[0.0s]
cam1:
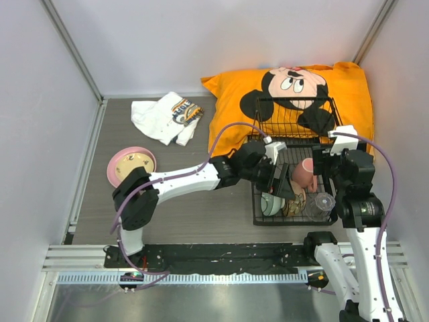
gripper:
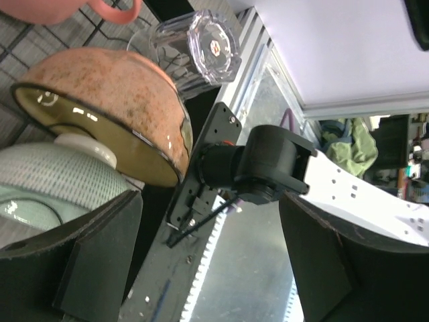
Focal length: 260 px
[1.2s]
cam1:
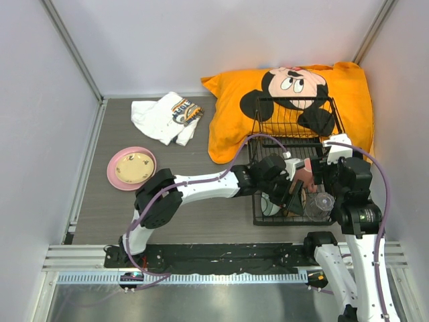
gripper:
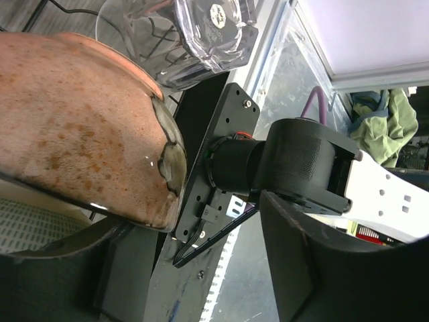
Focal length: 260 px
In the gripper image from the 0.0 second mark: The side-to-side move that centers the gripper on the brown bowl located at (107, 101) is 56 mm to the left.
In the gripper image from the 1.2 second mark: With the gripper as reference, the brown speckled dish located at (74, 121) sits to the left.
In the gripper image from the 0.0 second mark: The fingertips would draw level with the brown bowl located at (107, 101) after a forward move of 38 mm.
